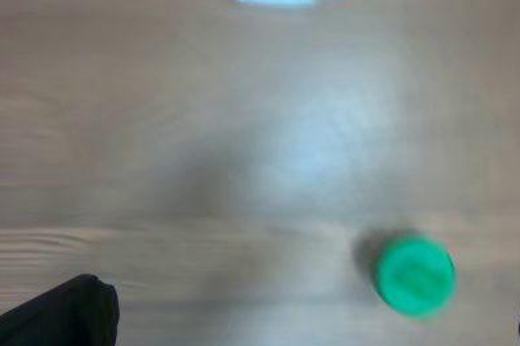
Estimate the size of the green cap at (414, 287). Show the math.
Physical size ≈ 6.6 cm
Edges: (414, 236), (414, 316)
Size in the image = 316 − 236 = 80 px
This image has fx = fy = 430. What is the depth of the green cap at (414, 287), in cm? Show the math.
Distance from the camera = focal length × physical size ÷ size in the image = 430 × 6.6 ÷ 80 = 35.5 cm
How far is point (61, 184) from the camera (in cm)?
40.2
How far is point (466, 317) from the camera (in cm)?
44.5
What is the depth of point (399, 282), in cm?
35.4
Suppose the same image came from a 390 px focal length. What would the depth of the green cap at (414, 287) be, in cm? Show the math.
Distance from the camera = focal length × physical size ÷ size in the image = 390 × 6.6 ÷ 80 = 32.2 cm
